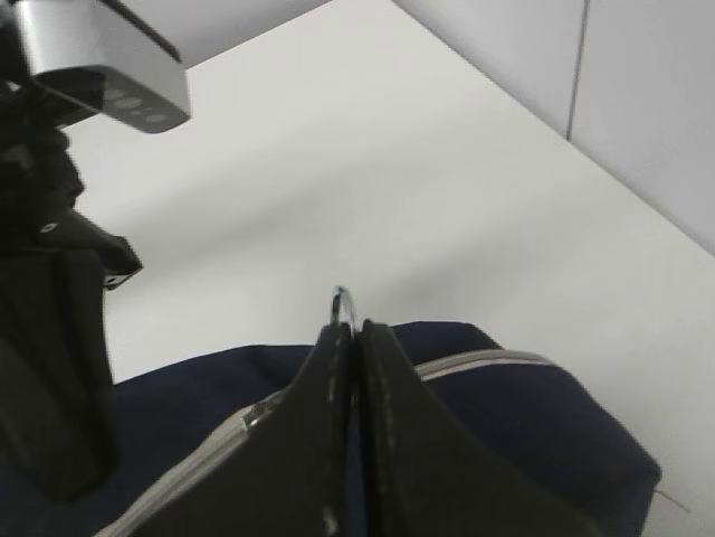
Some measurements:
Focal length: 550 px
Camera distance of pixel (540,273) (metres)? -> about 0.43 metres
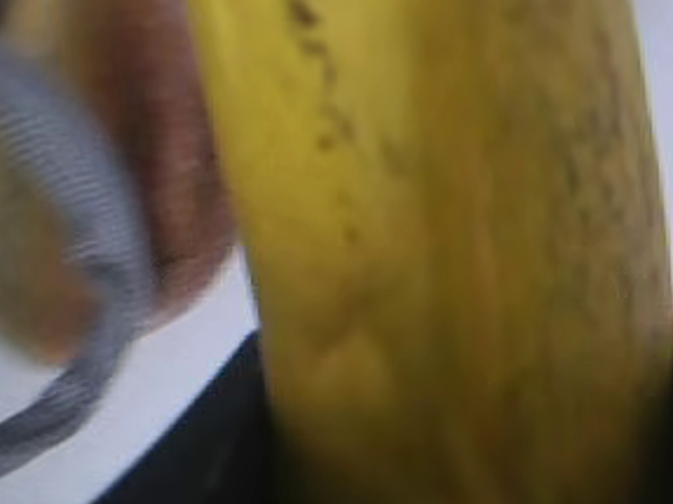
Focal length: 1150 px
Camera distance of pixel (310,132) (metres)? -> about 0.09 metres
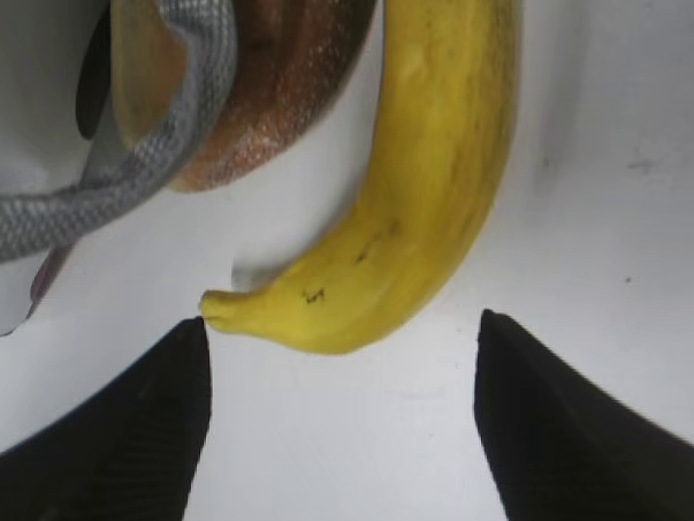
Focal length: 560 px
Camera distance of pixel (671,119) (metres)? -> about 0.17 metres
